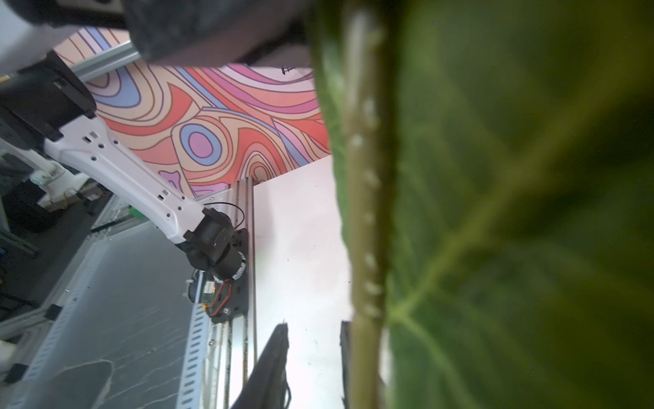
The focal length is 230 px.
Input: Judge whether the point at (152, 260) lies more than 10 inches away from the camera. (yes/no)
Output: yes
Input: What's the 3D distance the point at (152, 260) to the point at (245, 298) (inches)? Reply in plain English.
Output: It comes to 12.8 inches.
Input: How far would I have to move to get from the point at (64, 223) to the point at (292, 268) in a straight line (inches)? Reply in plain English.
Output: Somewhere around 38.6 inches.
